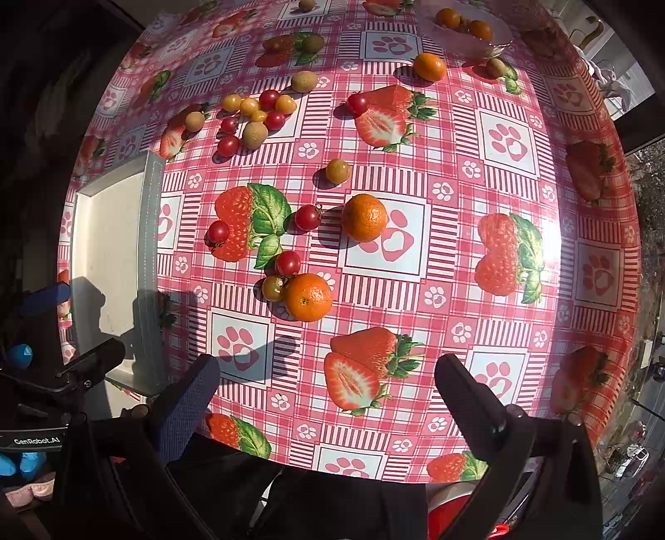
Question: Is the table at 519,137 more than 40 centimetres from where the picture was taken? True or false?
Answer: false

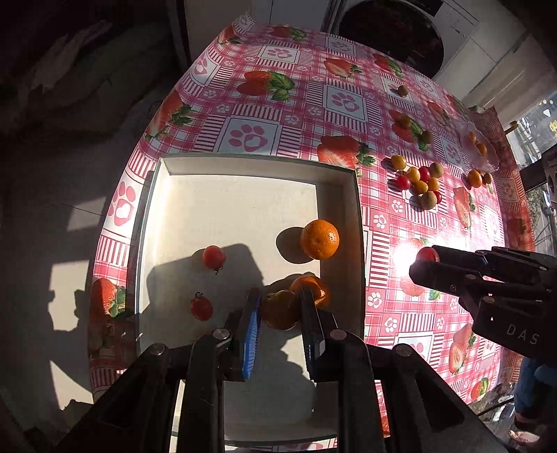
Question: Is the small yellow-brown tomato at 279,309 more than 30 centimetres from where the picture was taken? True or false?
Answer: false

